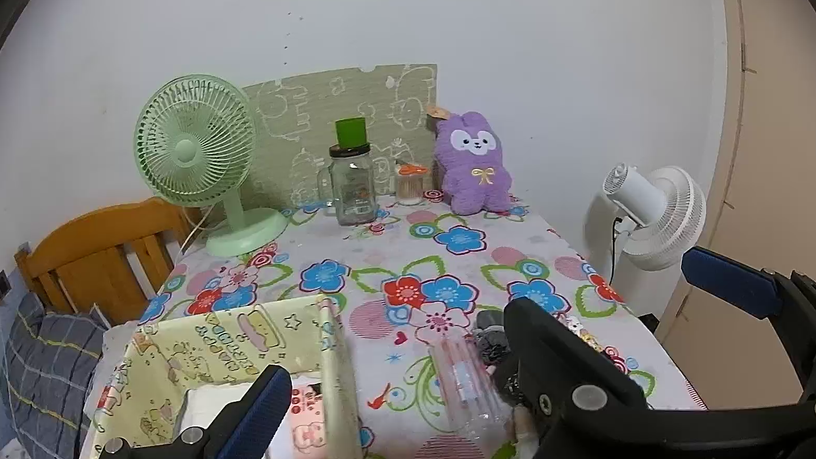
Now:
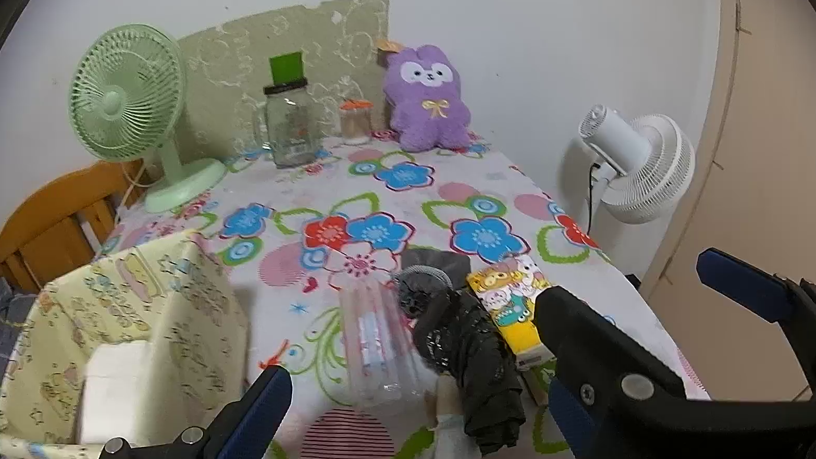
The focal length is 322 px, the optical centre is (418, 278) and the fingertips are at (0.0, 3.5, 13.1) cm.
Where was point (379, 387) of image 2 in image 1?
[475, 417]
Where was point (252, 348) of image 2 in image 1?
[359, 390]
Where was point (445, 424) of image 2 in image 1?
[523, 440]
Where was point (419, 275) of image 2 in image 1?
[498, 333]
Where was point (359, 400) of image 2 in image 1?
[459, 427]
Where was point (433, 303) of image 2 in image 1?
[511, 355]
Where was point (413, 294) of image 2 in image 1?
[492, 347]
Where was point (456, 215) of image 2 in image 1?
[510, 278]
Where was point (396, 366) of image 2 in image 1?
[485, 401]
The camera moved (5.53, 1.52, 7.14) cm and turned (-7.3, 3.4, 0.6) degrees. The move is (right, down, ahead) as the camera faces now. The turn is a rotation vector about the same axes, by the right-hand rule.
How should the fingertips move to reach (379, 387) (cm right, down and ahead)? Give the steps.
In image 1: (475, 417)
Lens distortion: too large to triangulate
Depth ≈ 18.0 cm
Right of the camera ≈ -2.3 cm
Down from the camera ≈ 6.4 cm
Offset = (right, down, depth) - fingertips = (-2.3, 6.4, 18.0) - (0.0, 3.5, 13.1) = (-2.3, 2.9, 4.9) cm
Between the fingers? no
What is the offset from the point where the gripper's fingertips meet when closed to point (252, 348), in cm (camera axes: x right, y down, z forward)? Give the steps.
In image 1: (359, 390)
Lens distortion: too large to triangulate
Depth ≈ 22.0 cm
Right of the camera ≈ -12.7 cm
Down from the camera ≈ 5.4 cm
Offset = (right, down, depth) - fingertips = (-12.7, 5.4, 22.0) - (0.0, 3.5, 13.1) = (-12.7, 1.9, 8.9) cm
Between the fingers? no
